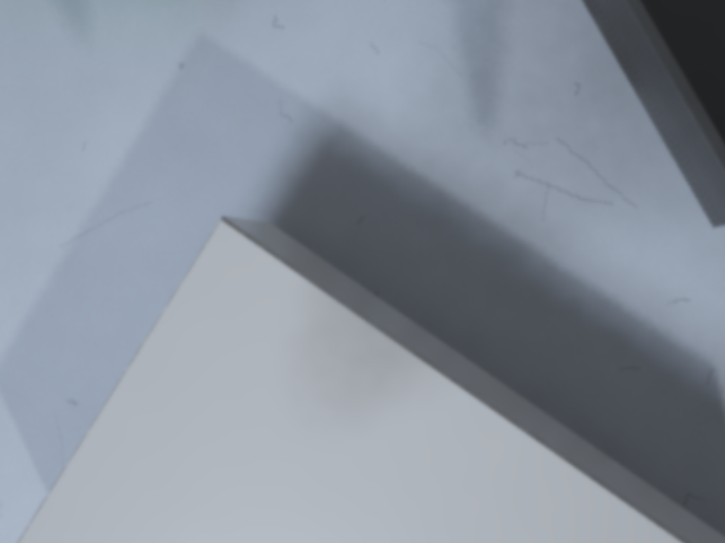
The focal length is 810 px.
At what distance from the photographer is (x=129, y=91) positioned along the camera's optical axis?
21.2cm

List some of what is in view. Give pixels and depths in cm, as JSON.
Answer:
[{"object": "box", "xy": [364, 517], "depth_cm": 16.6}]

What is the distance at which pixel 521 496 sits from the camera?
159 mm

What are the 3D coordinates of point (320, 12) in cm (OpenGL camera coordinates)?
(-1.0, 6.5, -20.0)

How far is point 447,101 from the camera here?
0.193 m

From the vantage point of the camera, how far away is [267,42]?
0.667ft

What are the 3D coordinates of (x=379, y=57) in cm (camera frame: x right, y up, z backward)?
(0.4, 5.3, -19.7)

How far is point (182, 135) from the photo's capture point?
8.22 inches

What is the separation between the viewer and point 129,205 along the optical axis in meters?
0.212

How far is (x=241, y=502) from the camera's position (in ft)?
0.563

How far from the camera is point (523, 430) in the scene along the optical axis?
15.9 cm
